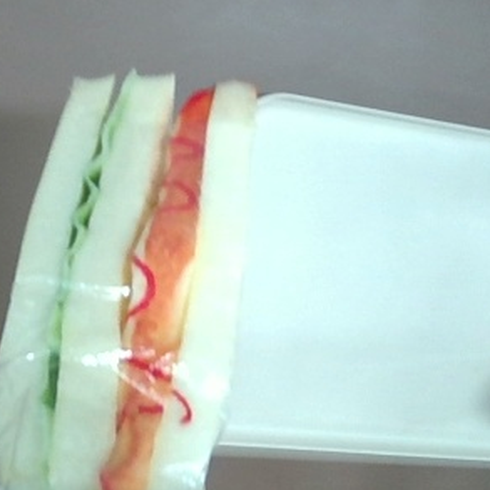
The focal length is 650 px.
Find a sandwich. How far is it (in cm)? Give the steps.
Location: (116, 345)
Endpoints: (6, 328), (231, 352)
Apparent size = sqrt((231 - 6)^2 + (352 - 328)^2) = 226 px
Real size ≈ 4.3 cm
Distance from the camera = focal length * real size / apparent size = 650 * 4.3 / 226 = 12.4 cm
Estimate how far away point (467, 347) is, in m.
0.503
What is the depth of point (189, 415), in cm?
11.6
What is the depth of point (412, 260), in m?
0.480
